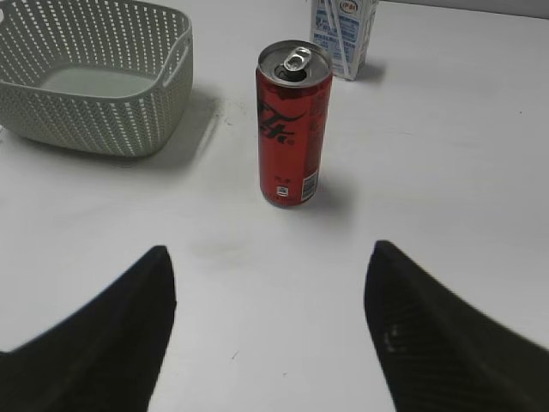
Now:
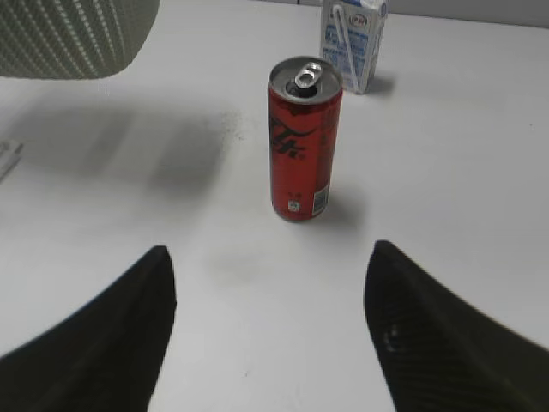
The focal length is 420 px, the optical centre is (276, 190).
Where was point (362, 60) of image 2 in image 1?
[353, 46]
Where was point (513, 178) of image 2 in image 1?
[500, 166]
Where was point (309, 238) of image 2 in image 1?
[297, 224]
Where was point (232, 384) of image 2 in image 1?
[219, 369]
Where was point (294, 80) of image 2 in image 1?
[283, 63]
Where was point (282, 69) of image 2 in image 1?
[271, 53]
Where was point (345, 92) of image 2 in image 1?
[335, 78]
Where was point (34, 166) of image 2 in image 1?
[18, 150]
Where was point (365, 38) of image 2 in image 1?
[356, 24]
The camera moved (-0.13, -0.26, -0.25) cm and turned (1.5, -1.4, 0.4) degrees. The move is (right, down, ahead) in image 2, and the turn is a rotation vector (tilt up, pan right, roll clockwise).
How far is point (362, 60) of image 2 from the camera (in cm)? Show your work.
Same point in image 1: (353, 46)
Lens distortion: small
Corrected for the turn = (353, 46) rotated by (-1.5, 1.4, -0.4) degrees = (362, 57)
Shift in y = 57 − 60 = -3 px, too small to triangulate
Depth by eye ≈ 47.8 cm
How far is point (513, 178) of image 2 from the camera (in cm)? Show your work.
Same point in image 1: (500, 166)
Lens distortion: small
Corrected for the turn = (500, 166) rotated by (-1.5, 1.4, -0.4) degrees = (513, 175)
Shift in y = 175 − 178 = -3 px, too small to triangulate
Depth by eye ≈ 42.4 cm
